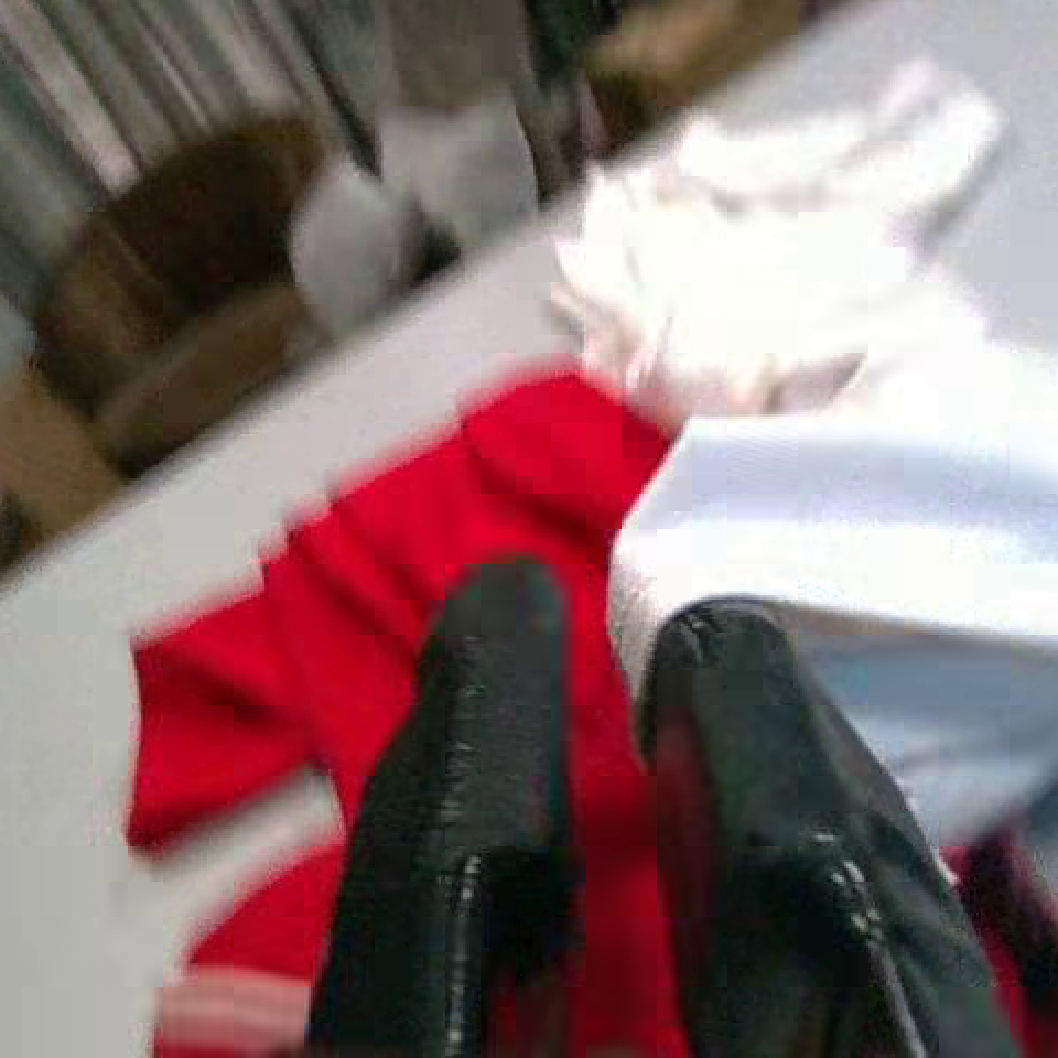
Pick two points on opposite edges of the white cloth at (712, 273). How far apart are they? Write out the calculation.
True size ≈ 19.7 cm
Endpoints: (567, 313), (958, 207)
Size in pixels = √((958 - 567)² + (313 - 207)²) = 405 px
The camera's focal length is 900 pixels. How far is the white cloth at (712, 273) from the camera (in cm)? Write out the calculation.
Distance from the camera = focal length · true size / size in pixels = 900 · 19.7 / 405 = 43.8 cm
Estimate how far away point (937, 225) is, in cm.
38.7
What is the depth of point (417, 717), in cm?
7.2
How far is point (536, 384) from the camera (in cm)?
39.2
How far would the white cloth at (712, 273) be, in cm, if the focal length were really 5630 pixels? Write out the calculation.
Distance from the camera = focal length · true size / size in pixels = 5630 · 19.7 / 405 = 273.9 cm
